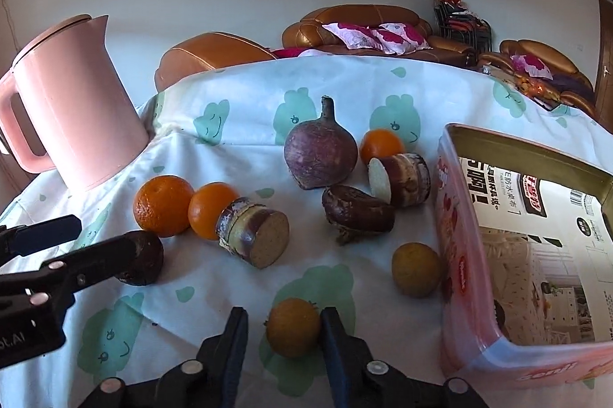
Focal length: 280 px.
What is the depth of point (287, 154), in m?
0.179
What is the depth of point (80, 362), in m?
0.125
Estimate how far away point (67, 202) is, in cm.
27.5
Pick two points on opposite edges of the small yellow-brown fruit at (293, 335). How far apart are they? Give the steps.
True size ≈ 2.7 cm
Endpoints: (293, 297), (293, 359)
Size in pixels = 359 - 297 = 62 px
